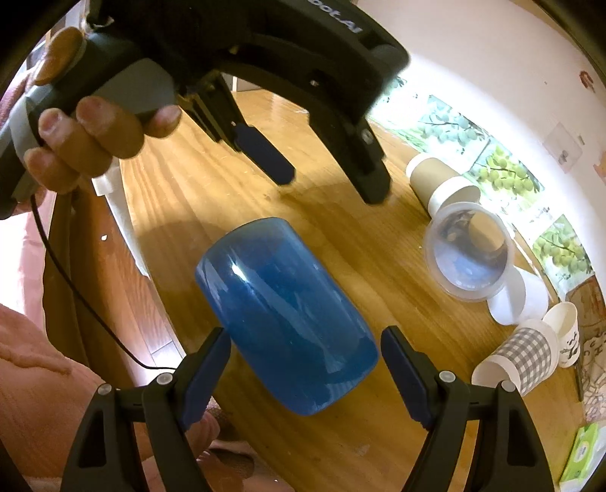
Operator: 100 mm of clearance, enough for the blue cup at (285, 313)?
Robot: yes
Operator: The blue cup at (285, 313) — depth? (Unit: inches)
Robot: Depth: 4.1 in.
